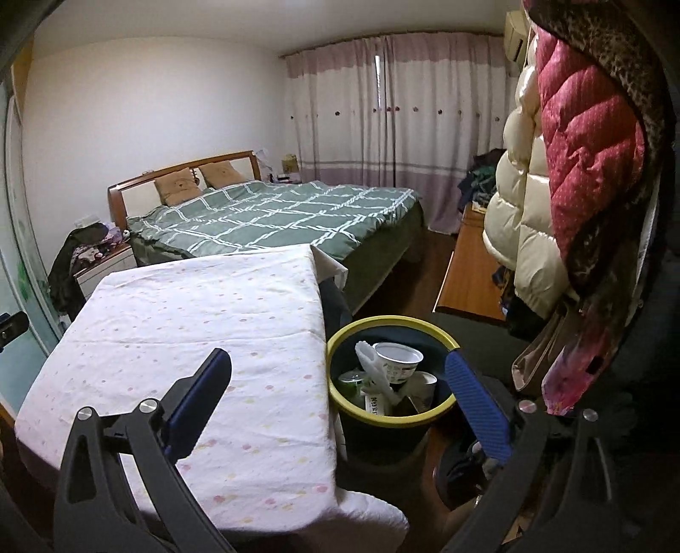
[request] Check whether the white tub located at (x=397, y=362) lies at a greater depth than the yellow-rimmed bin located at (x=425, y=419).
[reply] Yes.
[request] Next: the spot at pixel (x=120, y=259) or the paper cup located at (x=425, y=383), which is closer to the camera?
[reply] The paper cup located at (x=425, y=383).
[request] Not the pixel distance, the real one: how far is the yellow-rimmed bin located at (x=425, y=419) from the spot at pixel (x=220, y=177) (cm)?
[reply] 294.0 centimeters.
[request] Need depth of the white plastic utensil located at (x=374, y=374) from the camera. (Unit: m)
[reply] 0.399 meters.
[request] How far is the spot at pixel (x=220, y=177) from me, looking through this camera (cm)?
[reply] 252.5 centimeters.
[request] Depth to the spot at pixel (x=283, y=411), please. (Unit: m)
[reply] 0.265 meters.
